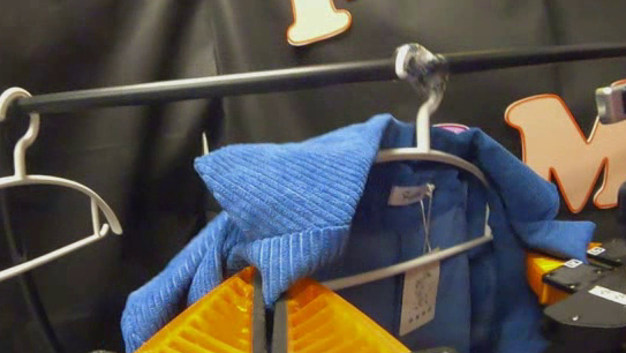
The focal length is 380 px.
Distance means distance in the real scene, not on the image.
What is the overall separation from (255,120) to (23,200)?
605mm

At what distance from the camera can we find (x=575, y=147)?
1.902ft

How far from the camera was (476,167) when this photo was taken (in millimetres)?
292

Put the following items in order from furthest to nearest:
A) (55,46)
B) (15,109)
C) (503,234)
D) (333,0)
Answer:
1. (333,0)
2. (55,46)
3. (503,234)
4. (15,109)

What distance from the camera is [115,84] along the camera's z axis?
65.3cm

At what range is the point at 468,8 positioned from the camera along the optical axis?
65.2 cm

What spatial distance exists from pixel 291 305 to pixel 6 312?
2.033 feet

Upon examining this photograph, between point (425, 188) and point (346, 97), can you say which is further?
point (346, 97)

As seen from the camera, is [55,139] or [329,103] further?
[329,103]

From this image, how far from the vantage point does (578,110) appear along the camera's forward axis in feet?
1.89

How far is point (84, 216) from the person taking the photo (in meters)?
0.59

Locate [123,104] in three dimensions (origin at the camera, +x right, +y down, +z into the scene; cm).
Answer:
(-14.5, -5.7, 25.1)

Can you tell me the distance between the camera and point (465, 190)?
301 mm

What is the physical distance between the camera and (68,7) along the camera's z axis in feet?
1.71

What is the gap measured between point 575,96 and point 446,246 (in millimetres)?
549

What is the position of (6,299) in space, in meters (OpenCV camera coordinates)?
(-0.484, 0.278, 0.430)

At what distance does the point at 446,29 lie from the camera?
68.0 cm

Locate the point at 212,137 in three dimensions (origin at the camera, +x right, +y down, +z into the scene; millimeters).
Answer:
(-268, -113, 956)

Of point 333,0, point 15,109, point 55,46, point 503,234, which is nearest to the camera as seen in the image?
point 15,109

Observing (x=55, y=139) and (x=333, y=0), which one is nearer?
(x=55, y=139)

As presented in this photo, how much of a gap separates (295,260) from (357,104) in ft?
2.33

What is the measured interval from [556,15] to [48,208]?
105.2cm

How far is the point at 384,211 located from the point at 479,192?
4.44 inches
